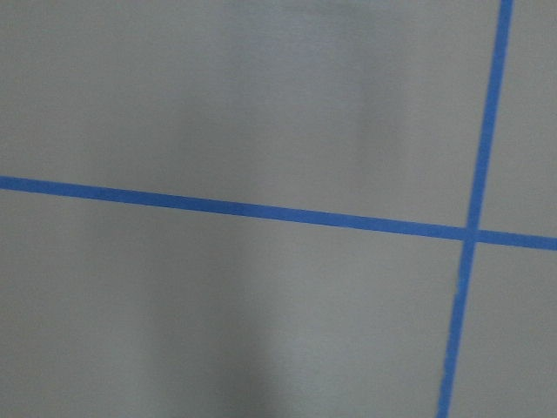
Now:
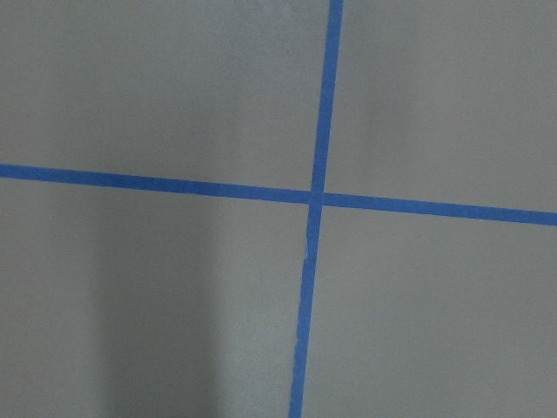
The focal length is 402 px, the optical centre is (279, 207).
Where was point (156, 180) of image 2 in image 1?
[299, 212]
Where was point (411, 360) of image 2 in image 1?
[540, 395]
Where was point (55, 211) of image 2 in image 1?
[201, 239]
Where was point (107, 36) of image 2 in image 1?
[259, 72]
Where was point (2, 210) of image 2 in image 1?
[150, 237]
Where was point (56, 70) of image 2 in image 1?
[209, 104]
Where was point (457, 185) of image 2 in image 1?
out of view
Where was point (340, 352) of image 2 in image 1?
[471, 385]
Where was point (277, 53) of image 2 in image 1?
[422, 91]
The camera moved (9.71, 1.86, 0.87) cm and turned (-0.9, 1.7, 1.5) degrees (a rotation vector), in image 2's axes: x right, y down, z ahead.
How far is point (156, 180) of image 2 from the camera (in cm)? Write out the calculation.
Match in image 1: (299, 212)
Lens distortion: small
With the camera's turn undone = (299, 212) rotated by (0.9, -1.7, -1.5) degrees = (287, 205)
Parallax in x = 287 - 156 = 131 px
Pixels from centre = 287 - 279 = 8 px
Depth = (focal length · move right - pixels from centre · move ahead) / parallax = (402 · 9.71 - 8 · 0.87) / 131 = (3903.42 - 6.96) / 131 = 3896.46 / 131 = 29.7 cm
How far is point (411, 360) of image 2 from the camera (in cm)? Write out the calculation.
Match in image 1: (540, 395)
Lens distortion: small
With the camera's turn undone = (540, 395) rotated by (0.9, -1.7, -1.5) degrees = (526, 377)
Parallax in x = 526 - 411 = 115 px
Pixels from centre = 526 - 279 = 247 px
Depth = (focal length · move right - pixels from centre · move ahead) / parallax = (402 · 9.71 - 247 · 0.87) / 115 = (3903.42 - 214.89) / 115 = 3688.53 / 115 = 32.1 cm
